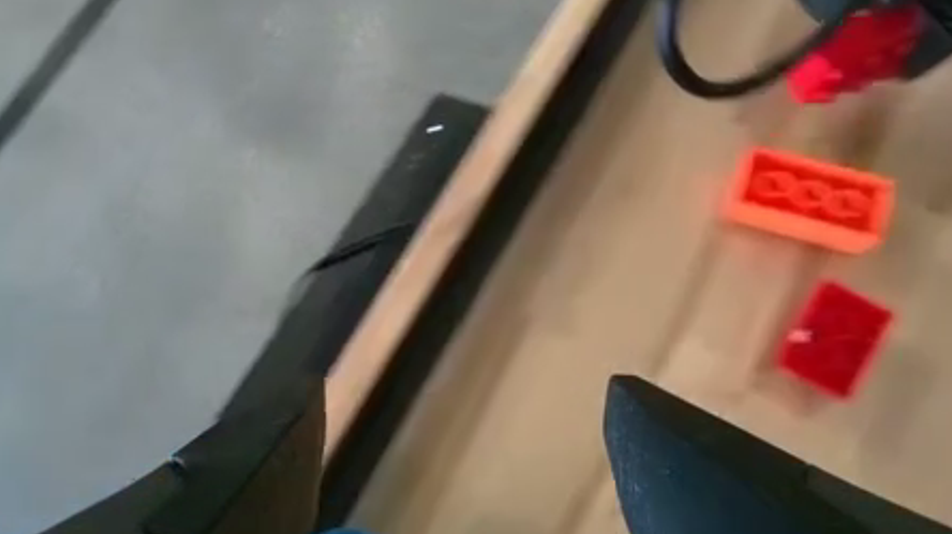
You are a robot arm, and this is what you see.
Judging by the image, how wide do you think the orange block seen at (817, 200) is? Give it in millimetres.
38mm
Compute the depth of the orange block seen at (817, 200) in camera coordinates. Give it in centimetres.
32.5cm
